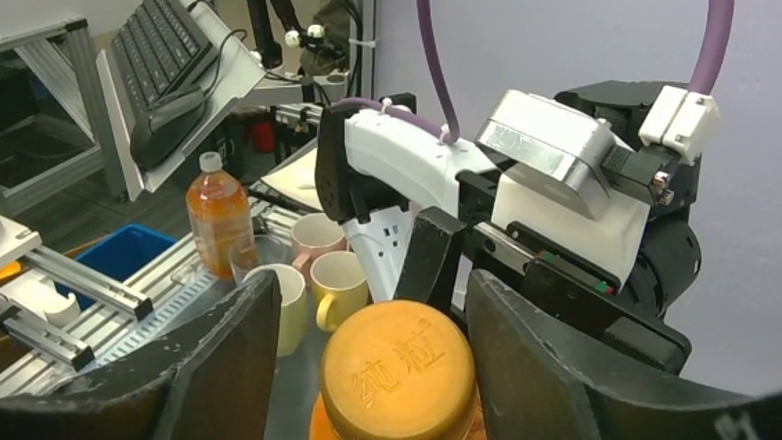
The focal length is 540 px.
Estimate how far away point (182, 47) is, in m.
0.644
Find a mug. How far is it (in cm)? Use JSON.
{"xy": [337, 271], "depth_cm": 75.0}
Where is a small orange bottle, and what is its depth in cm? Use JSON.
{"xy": [217, 201], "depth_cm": 80.3}
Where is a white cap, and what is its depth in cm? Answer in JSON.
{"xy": [211, 161], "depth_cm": 79.8}
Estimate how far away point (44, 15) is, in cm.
194.5
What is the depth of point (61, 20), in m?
2.002
